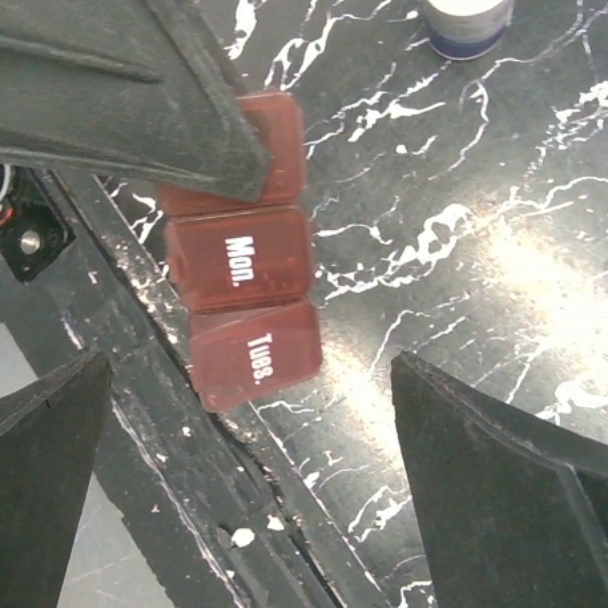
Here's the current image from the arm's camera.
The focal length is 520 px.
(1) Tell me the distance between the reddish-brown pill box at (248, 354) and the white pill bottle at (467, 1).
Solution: I get 24.2 cm.
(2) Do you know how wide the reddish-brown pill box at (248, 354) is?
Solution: Looks like 3.8 cm.
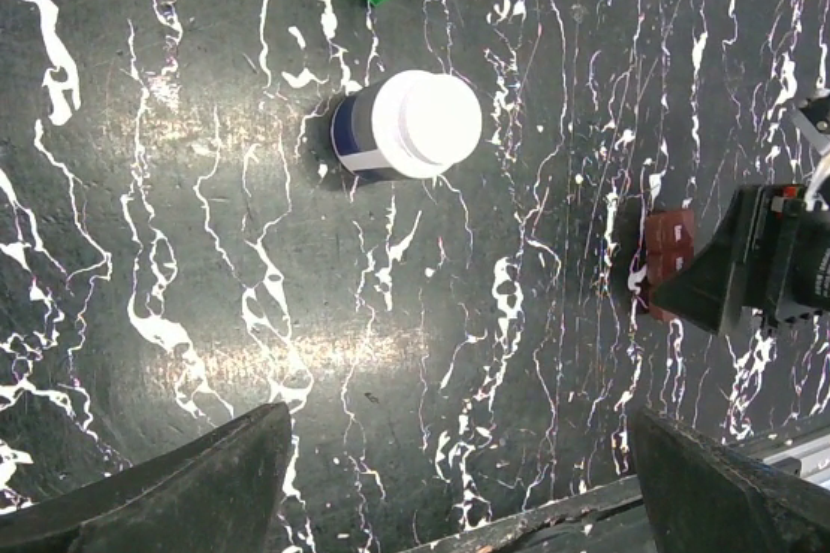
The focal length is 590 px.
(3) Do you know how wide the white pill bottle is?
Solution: Looks like 4.9 cm.
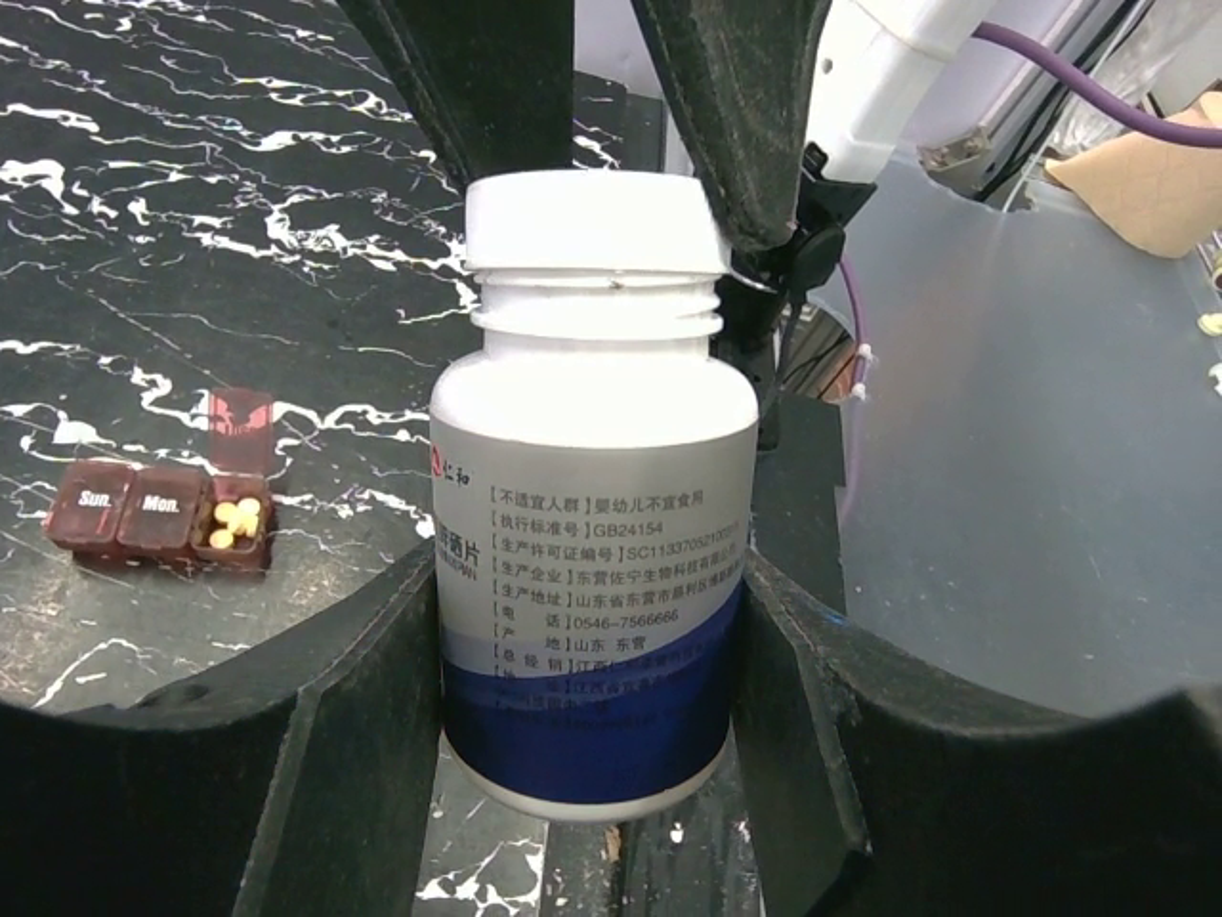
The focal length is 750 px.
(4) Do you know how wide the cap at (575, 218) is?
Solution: Looks like 1.2 cm.
